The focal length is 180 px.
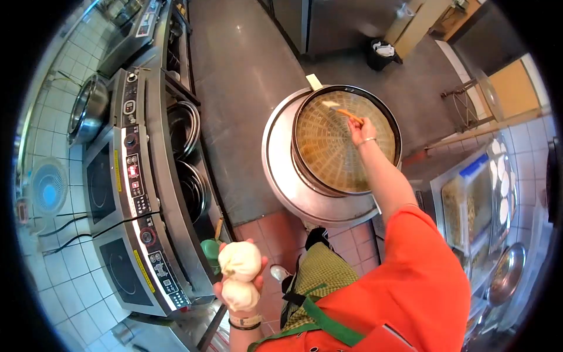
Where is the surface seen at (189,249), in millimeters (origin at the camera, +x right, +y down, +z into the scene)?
(-396, 274, 621)

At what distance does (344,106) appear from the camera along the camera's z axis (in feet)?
2.05

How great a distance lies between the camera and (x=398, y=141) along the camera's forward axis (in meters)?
0.58

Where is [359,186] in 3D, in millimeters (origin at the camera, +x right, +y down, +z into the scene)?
(254, 14, 599)

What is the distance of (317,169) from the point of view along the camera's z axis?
0.61 meters

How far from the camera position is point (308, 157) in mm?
615

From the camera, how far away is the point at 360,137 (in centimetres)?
46.0

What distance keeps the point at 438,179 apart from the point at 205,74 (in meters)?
1.72

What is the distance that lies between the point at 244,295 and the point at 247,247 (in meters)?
0.08

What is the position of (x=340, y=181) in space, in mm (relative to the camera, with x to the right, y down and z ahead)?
(185, -2, 604)

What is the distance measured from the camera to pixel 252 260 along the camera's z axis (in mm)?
235

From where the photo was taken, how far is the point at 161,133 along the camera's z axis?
63.3 cm

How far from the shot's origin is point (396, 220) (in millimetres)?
261

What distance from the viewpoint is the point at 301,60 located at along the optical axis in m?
1.24

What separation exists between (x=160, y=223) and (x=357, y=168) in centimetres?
79.0
